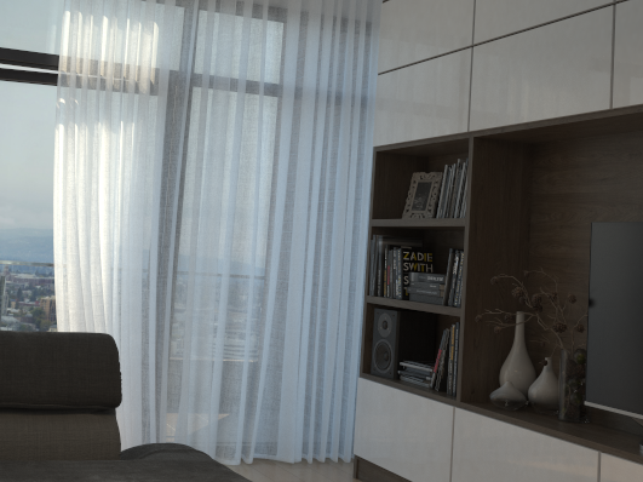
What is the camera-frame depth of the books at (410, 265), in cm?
536.9
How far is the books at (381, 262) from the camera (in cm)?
555.9
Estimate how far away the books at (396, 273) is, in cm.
547.2
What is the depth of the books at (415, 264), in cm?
530.8
